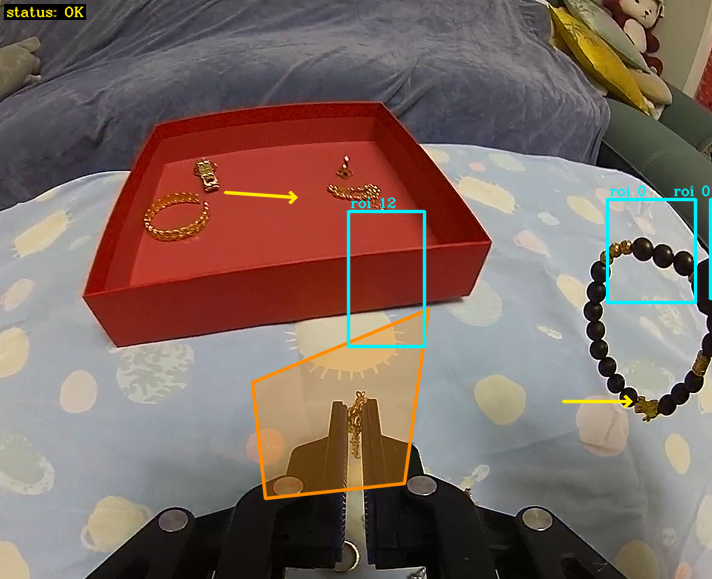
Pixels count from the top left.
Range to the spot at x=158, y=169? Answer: 321 millimeters
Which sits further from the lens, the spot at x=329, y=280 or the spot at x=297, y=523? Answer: The spot at x=329, y=280
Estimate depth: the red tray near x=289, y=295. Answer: 203 millimeters
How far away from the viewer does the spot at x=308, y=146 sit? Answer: 375 millimeters
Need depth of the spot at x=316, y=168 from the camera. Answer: 345 millimeters
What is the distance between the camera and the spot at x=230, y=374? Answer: 195 millimeters
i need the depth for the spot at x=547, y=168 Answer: 427 millimeters
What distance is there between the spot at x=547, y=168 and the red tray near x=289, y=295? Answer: 401 millimeters
